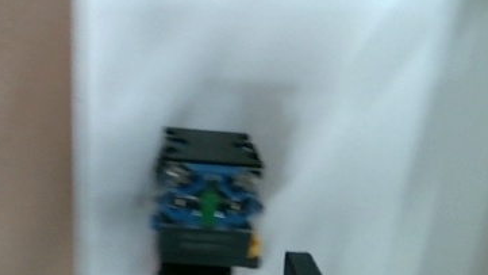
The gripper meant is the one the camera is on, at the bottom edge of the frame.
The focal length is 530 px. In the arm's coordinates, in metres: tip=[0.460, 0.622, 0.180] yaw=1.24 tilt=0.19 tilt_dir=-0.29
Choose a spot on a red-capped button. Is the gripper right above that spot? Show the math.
Red-capped button: at (204, 241)
Going straight down, the gripper lands at: (139, 195)
Offset right in the picture ≈ 0.023 m
Offset up in the picture ≈ 0.001 m
Picture right, in the arm's axes = (cos(yaw), sin(yaw)) = (cos(1.24), sin(1.24)) = (0.325, 0.946)
Picture up, in the arm's axes = (-sin(yaw), cos(yaw)) = (-0.946, 0.325)
Move = offset right · picture right + offset up · picture up = 0.023 · (0.325, 0.946) + 0.001 · (-0.946, 0.325) = (0.007, 0.022) m
New position = tip + move = (0.460, 0.622) + (0.007, 0.022) = (0.467, 0.644) m
Distance to move = √(0.007² + 0.022²) = 0.023 m
Lined up (within 0.02 m)? 0.023 ≥ 0.02, so no
